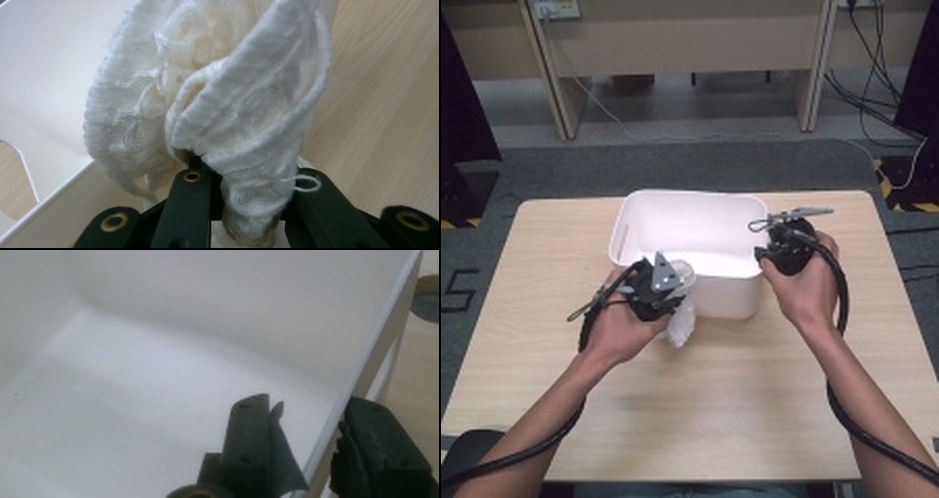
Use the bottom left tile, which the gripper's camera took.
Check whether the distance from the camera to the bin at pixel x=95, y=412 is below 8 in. no
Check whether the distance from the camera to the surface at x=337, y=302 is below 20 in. yes
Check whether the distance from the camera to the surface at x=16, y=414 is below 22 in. yes
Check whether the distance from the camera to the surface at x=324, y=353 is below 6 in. no
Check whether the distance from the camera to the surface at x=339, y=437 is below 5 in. yes
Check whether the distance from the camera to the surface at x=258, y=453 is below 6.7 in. yes
